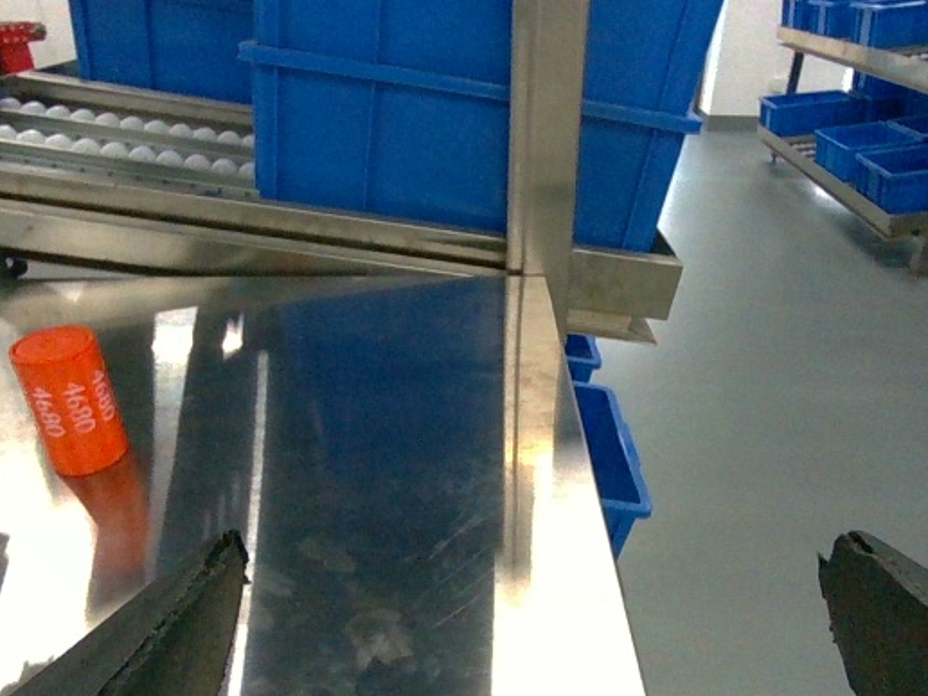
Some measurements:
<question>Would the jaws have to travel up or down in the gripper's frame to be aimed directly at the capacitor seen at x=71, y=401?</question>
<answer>The gripper should go down.</answer>
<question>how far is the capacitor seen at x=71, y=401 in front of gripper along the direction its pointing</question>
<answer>281 millimetres along the approach axis.</answer>
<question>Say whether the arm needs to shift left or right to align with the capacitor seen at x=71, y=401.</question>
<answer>Confirmed: left.</answer>
